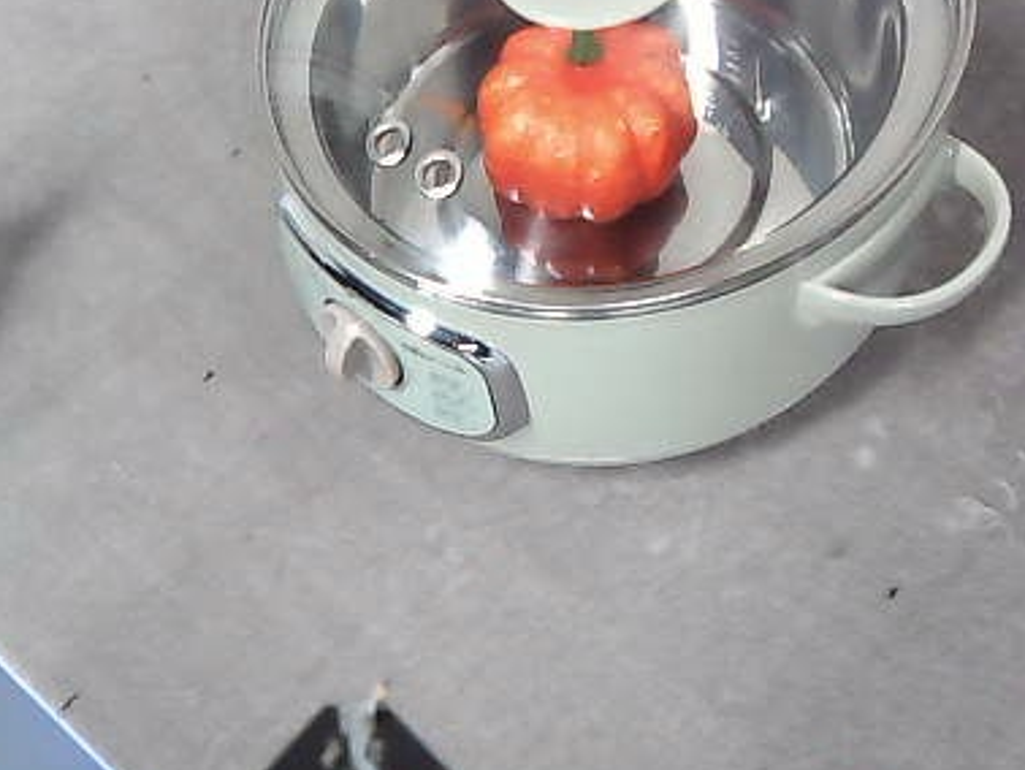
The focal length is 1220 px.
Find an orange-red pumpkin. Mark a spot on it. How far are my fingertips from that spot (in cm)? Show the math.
Where the fingertips would meet: at (354, 736), depth ≈ 13.4 cm
Orange-red pumpkin: at (584, 123), depth ≈ 44.3 cm
Forward = object depth - fingertip depth = 44.3 - 13.4 = 30.9 cm
Right of the fingertips ≈ 8.3 cm
Down from the fingertips ≈ -16.2 cm
Distance = sqrt(forward^2 + right^2 + down^2) = sqrt(30.9^2 + 8.3^2 + (-16.2)^2) = 35.9 cm
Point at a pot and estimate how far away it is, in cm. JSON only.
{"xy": [635, 367], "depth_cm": 40.1}
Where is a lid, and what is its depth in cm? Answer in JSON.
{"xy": [798, 20], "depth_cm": 47.2}
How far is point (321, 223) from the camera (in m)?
0.42
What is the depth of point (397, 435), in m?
0.53
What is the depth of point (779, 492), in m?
0.49
